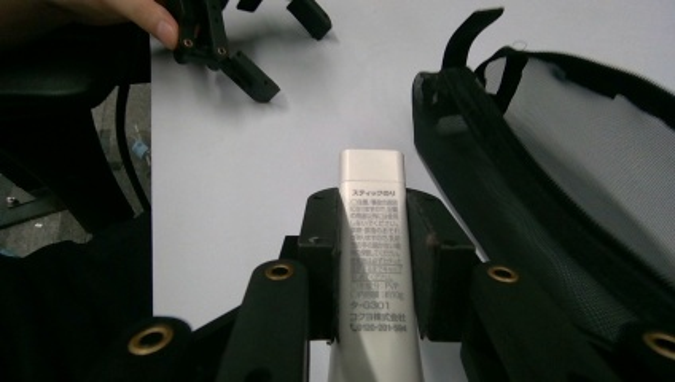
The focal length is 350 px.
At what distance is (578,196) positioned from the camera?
19.9 centimetres

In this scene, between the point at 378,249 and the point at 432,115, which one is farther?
the point at 432,115

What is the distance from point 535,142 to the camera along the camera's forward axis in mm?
216

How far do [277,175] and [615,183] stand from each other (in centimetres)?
19.3

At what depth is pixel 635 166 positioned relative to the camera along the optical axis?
162 millimetres

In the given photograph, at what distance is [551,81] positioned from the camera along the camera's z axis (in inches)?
6.96

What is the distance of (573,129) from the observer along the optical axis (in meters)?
0.18

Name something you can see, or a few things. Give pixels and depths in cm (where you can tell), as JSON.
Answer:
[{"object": "white glue stick", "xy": [371, 245], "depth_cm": 9.3}, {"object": "counter", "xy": [263, 174], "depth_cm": 23.2}, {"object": "black mesh pouch", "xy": [550, 183]}]

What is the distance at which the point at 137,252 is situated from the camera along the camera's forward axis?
303 mm

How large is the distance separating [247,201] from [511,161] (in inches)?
6.09

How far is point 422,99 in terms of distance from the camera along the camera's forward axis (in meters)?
0.18

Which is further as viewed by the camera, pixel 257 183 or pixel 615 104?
pixel 257 183

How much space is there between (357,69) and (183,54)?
0.445ft

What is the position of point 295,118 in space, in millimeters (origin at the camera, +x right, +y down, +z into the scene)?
(-31, -56, 262)

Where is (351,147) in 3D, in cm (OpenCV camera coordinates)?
(1.0, -3.1, 24.0)

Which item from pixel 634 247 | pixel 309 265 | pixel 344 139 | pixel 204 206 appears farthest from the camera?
pixel 344 139

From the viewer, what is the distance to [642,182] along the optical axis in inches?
6.44

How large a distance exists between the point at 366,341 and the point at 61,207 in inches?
56.30
